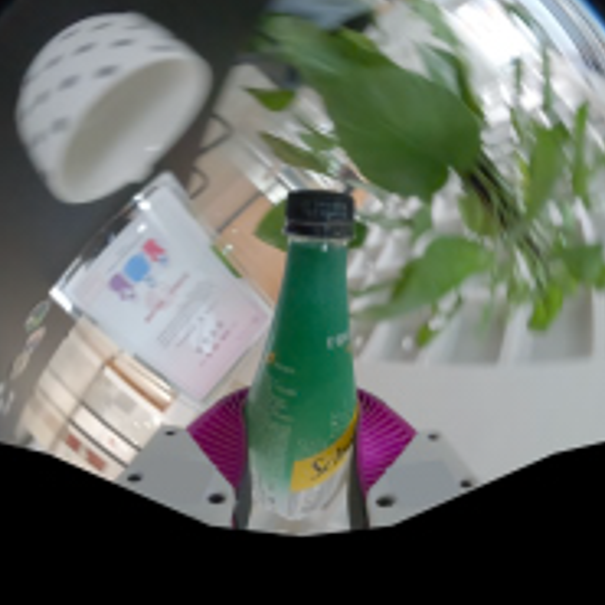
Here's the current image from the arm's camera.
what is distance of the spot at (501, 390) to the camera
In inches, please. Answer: roughly 79.0 in
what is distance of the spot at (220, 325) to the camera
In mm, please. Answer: roughly 464 mm
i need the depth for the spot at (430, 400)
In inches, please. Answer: roughly 102.2 in
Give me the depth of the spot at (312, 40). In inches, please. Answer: roughly 10.7 in
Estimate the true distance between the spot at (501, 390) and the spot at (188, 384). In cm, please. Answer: roughly 261.2 cm
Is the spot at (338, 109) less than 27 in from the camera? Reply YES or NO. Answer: YES
